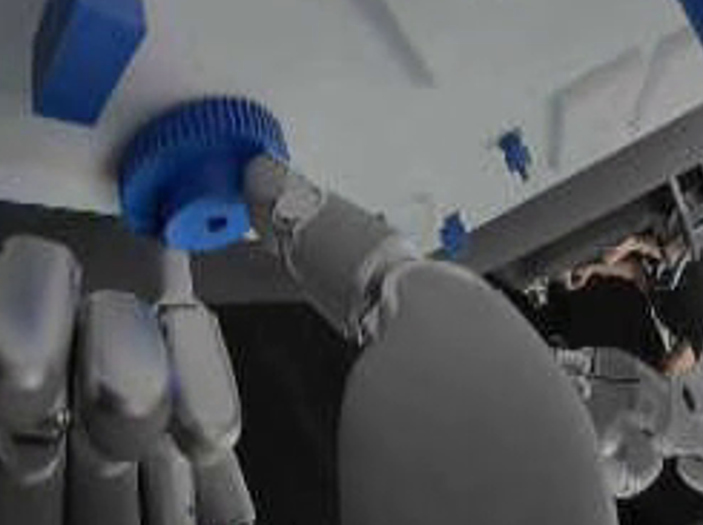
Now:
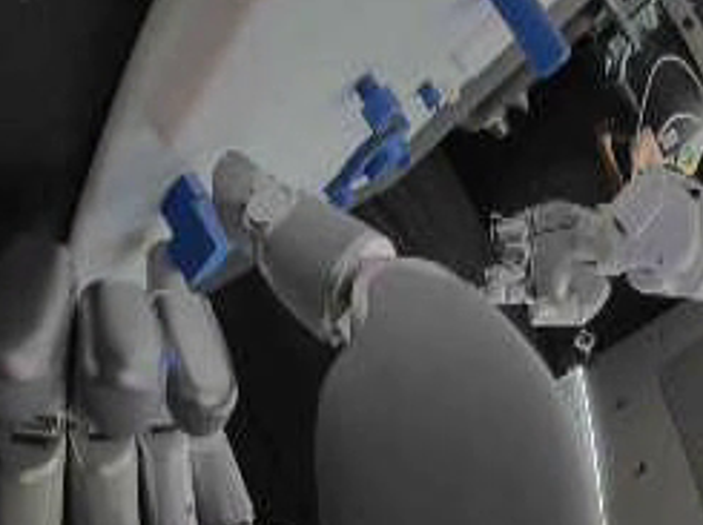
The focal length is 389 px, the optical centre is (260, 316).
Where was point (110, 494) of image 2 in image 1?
moved
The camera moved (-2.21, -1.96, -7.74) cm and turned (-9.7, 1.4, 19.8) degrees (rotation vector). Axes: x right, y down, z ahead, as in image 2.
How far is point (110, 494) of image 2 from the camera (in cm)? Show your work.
Same point in image 1: it moved, so can't triangulate
Estimated depth ≈ 8.6 cm
